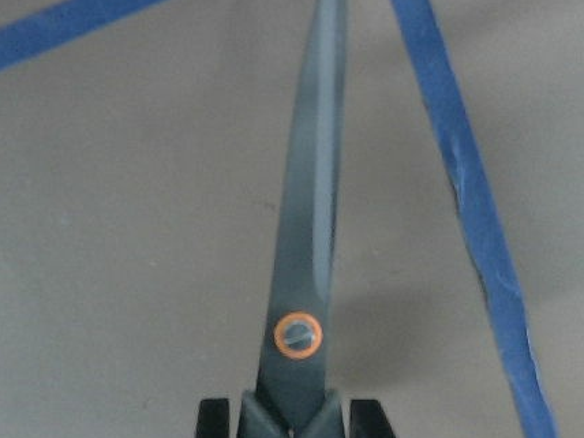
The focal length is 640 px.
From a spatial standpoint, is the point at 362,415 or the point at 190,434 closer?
the point at 362,415

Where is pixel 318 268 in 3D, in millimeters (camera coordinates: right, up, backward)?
(6, -11, -147)

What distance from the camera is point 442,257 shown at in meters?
0.191

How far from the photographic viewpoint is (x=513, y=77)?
7.19 inches

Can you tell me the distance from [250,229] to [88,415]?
0.261ft

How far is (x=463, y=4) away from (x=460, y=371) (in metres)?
0.107

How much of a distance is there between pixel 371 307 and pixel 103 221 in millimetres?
84

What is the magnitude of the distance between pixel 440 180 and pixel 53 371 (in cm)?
13.0

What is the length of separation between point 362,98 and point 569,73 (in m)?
0.057

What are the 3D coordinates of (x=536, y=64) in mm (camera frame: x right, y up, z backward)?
(67, 42, -182)

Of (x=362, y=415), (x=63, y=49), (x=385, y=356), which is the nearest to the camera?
(x=362, y=415)

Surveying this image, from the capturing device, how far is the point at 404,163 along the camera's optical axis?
0.186m

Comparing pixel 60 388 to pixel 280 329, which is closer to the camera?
pixel 280 329

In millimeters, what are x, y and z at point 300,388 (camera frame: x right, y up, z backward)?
(2, -39, -144)

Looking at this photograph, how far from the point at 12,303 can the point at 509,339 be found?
15.2cm

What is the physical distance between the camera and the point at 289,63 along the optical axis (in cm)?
17.9

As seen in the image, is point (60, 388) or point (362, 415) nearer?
point (362, 415)

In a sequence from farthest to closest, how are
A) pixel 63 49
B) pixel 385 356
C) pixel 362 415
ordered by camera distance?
pixel 385 356
pixel 63 49
pixel 362 415

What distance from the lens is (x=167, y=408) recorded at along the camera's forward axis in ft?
0.645

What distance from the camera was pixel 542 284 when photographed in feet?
0.638

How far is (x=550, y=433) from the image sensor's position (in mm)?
204

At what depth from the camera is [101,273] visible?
18.7 cm

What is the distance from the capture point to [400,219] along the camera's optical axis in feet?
0.619
